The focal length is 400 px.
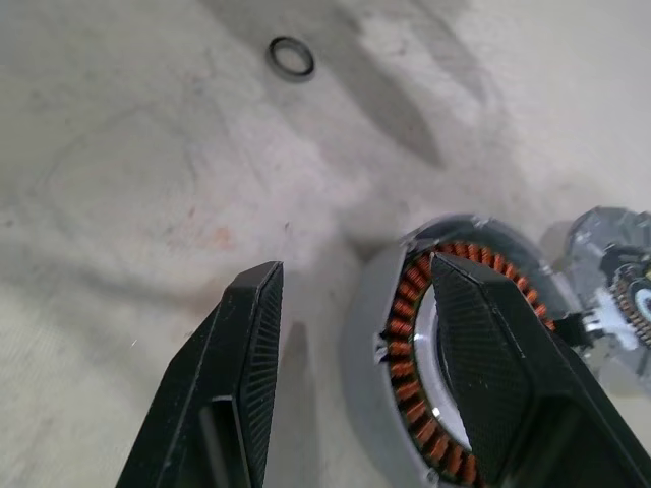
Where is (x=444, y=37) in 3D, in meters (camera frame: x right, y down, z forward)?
(0.074, -0.124, 0.239)

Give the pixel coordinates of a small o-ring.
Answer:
[292,57]

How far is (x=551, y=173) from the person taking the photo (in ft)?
0.759

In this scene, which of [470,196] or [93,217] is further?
[470,196]

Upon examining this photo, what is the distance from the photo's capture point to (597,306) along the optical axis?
0.161 m

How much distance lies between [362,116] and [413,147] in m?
0.029

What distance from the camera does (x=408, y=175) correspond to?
7.25 inches

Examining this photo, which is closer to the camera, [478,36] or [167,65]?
[167,65]

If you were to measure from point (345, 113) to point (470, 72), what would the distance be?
10.4cm

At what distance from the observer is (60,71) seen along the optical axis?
132 mm

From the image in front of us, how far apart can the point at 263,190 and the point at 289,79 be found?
5.9 cm

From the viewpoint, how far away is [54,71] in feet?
0.431

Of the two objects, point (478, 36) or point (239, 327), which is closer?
point (239, 327)

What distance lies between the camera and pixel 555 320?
155mm

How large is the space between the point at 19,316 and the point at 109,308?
21 mm

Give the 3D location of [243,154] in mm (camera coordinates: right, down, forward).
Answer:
(-29, -34, 152)

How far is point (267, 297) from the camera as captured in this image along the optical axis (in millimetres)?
84

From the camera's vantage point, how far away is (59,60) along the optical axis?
0.439ft
